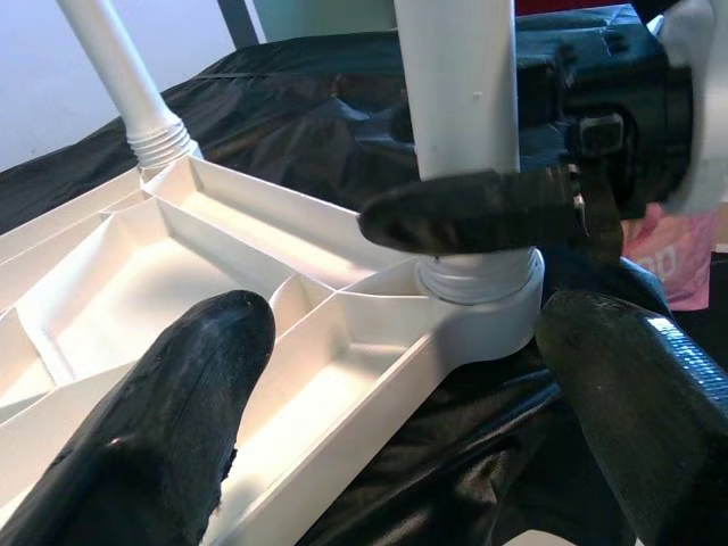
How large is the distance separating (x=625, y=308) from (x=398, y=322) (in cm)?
10.1

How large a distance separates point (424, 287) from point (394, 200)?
49 mm

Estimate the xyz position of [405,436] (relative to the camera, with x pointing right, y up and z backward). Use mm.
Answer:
(13, -56, -159)

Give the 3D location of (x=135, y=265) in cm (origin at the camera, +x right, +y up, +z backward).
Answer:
(-13.6, 0.5, -26.8)

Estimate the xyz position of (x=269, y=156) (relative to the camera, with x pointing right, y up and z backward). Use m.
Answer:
(-0.077, 0.091, -0.356)

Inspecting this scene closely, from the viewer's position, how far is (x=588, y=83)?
117 mm

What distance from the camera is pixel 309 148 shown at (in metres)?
0.34

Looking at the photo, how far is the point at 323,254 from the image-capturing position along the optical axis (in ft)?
0.76

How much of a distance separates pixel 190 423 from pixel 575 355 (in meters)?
0.07

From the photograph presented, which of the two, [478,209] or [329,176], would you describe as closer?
[478,209]

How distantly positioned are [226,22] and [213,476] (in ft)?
2.99

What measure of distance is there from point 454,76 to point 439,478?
120 millimetres

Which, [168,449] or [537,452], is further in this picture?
[537,452]

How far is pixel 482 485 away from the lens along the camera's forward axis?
146 millimetres

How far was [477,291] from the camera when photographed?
0.524 feet

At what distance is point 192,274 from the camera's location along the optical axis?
24.5cm

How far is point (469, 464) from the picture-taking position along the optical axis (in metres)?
0.15

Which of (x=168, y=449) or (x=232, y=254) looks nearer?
(x=168, y=449)

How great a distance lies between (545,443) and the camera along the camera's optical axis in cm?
15.5

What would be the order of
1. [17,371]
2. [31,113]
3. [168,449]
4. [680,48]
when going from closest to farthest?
[168,449] < [680,48] < [17,371] < [31,113]

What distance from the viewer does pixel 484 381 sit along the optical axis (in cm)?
17.0

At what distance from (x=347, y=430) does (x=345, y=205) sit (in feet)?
0.54

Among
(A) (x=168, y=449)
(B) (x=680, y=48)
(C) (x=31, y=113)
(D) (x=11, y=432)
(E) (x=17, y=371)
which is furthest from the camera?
(C) (x=31, y=113)
